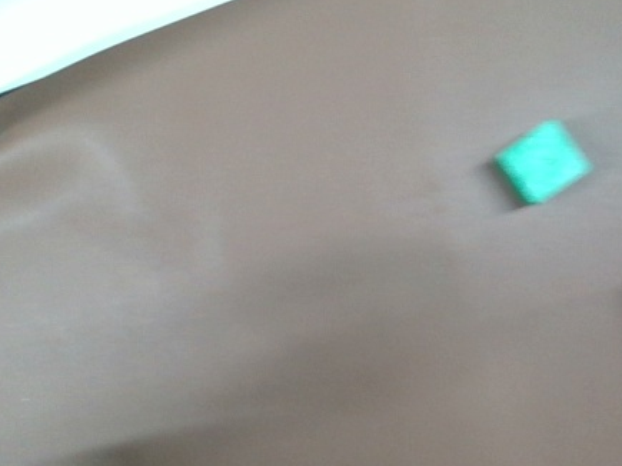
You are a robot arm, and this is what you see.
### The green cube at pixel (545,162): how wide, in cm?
Around 5.7 cm across.

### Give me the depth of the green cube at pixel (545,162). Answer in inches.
Close to 17.1 in.

